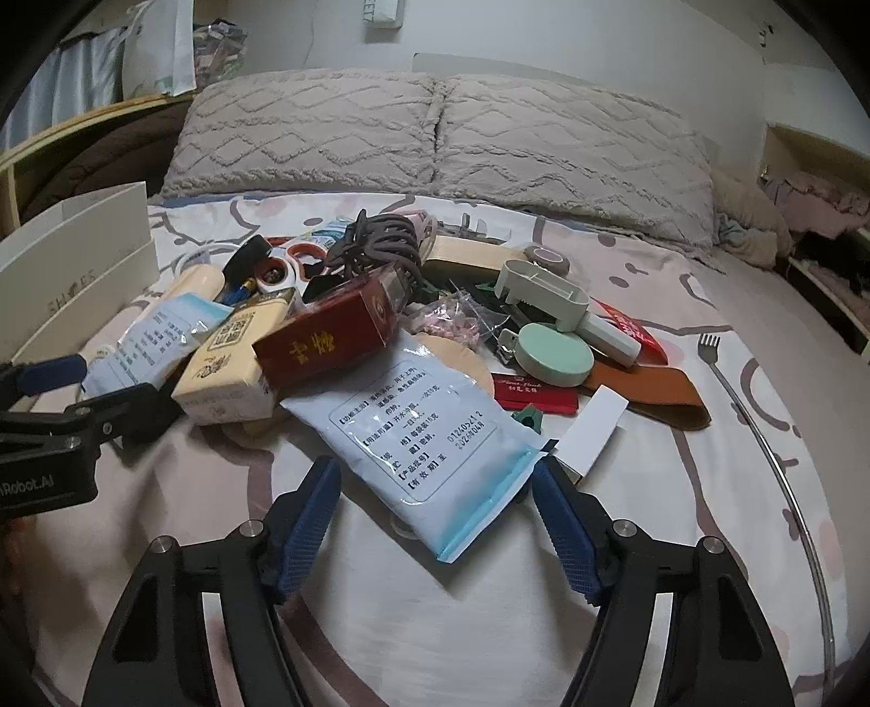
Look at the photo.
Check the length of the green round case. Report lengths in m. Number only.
0.057
